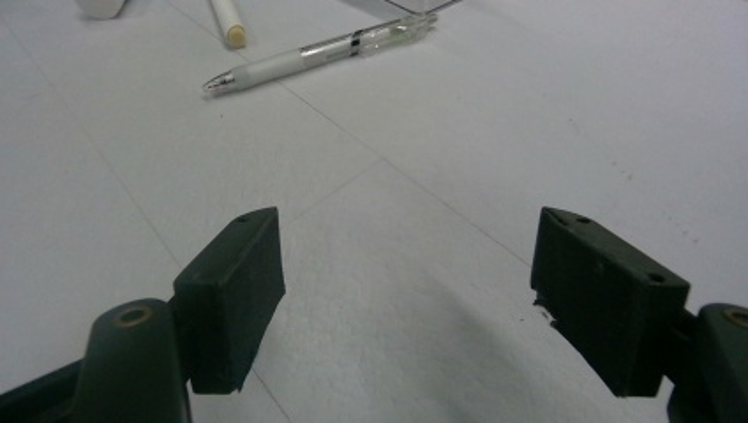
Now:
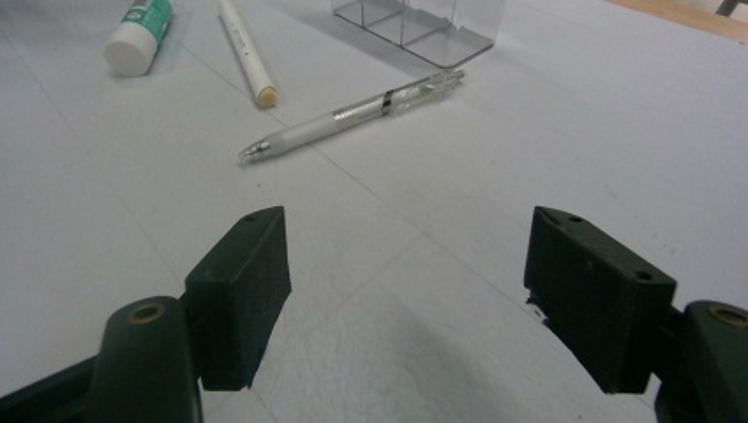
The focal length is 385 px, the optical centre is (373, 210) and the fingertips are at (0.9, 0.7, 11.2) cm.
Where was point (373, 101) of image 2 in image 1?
[341, 40]
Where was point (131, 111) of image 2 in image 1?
[99, 51]
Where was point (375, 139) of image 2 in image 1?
[343, 77]
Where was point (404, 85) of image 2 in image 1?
[374, 25]
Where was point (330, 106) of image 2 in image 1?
[299, 45]
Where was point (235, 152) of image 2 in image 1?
[199, 85]
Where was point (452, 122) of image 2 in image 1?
[421, 62]
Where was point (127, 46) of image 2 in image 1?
out of view
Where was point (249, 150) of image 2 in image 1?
[213, 82]
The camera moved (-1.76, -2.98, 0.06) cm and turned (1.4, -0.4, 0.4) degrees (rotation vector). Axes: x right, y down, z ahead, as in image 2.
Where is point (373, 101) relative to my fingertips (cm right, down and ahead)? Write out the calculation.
Match in image 1: (341, 40)
Lens distortion: small
With the camera's turn undone = (341, 40) rotated by (-1.4, 0.4, -0.4) degrees = (343, 51)
Disparity in y = 51 - 101 = -50 px
Pixels from centre = 51 - 210 = -159 px
Depth = (focal length * move down - pixels from centre * move ahead) / disparity = (385 * (-2.98) - (-159) * 0.06) / (-50) = (-1147.3 - (-9.54)) / (-50) = -1137.76 / (-50) = 22.8 cm
Right of the camera = (x - centre x) * depth / focal length = (373 - 373) * 22.8 / 385 = 0.0 cm
Down from the camera = (y - centre y) * depth / focal length = (101 - 210) * 22.8 / 385 = -6.5 cm
From the fingertips = (right, down, depth) - fingertips = (0.0, -6.5, 22.8) - (0.9, 0.7, 11.2) = (-0.9, -7.2, 11.6) cm
Would closing now pinch that exact spot? no
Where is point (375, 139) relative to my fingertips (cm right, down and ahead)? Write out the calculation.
Match in image 1: (343, 77)
Lens distortion: small
With the camera's turn undone = (343, 77) rotated by (-1.4, 0.4, -0.4) degrees = (345, 88)
Disparity in y = 88 - 139 = -51 px
Pixels from centre = 88 - 210 = -122 px
Depth = (focal length * move down - pixels from centre * move ahead) / disparity = (385 * (-2.98) - (-122) * 0.06) / (-51) = (-1147.3 - (-7.32)) / (-51) = -1139.98 / (-51) = 22.4 cm
Right of the camera = (x - centre x) * depth / focal length = (375 - 373) * 22.4 / 385 = 0.1 cm
Down from the camera = (y - centre y) * depth / focal length = (139 - 210) * 22.4 / 385 = -4.1 cm
From the fingertips = (right, down, depth) - fingertips = (0.1, -4.1, 22.4) - (0.9, 0.7, 11.2) = (-0.8, -4.8, 11.2) cm
Would closing now pinch that exact spot? no
